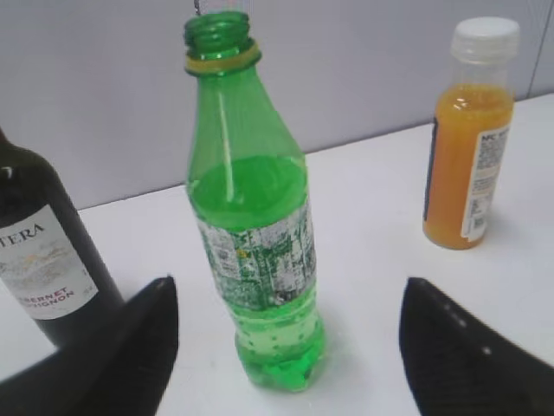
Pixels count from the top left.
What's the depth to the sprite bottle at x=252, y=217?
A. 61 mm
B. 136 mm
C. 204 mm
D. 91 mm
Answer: C. 204 mm
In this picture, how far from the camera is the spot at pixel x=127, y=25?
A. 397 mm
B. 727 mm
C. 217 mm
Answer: A. 397 mm
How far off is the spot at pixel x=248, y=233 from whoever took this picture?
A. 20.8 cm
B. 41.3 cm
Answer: A. 20.8 cm
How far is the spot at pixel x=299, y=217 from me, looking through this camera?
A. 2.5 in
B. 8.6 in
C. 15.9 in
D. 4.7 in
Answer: B. 8.6 in
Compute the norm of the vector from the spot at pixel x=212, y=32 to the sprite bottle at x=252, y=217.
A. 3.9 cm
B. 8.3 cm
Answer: B. 8.3 cm
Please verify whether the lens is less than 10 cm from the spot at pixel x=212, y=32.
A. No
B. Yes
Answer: A. No
